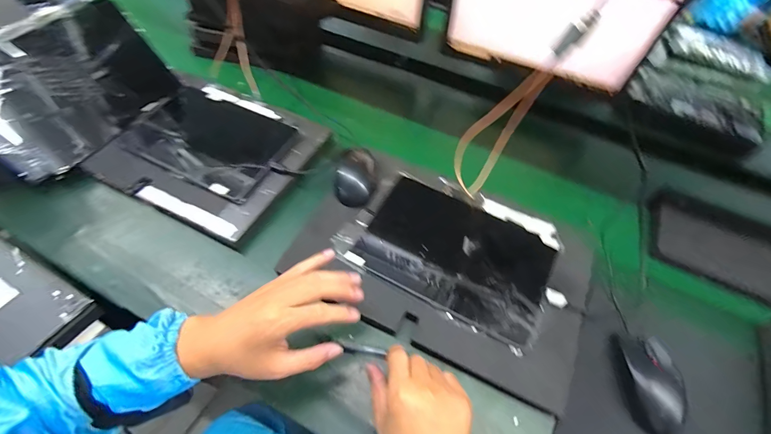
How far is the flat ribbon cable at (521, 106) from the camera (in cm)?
51.0
